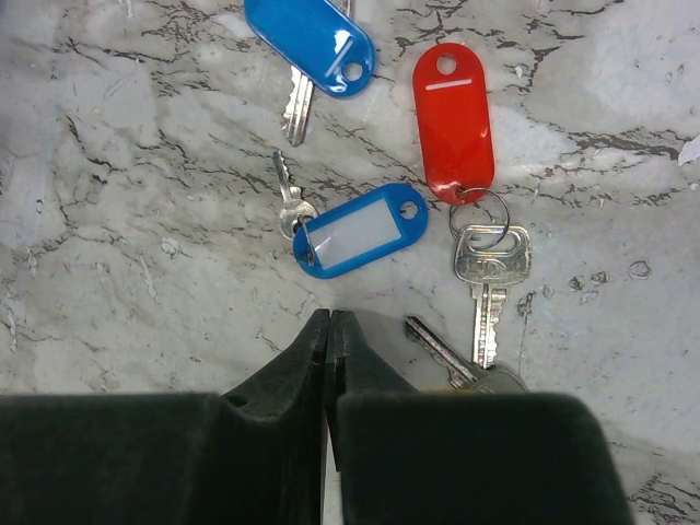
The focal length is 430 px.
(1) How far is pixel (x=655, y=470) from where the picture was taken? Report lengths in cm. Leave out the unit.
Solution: 14.6
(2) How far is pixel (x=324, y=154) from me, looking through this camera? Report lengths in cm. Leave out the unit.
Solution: 14.7
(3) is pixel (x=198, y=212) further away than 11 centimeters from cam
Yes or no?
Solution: yes
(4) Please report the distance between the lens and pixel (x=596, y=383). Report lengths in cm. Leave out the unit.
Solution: 14.4
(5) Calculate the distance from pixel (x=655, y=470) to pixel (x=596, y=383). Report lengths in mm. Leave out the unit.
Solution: 37
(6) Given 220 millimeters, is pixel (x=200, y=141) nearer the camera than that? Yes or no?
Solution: yes
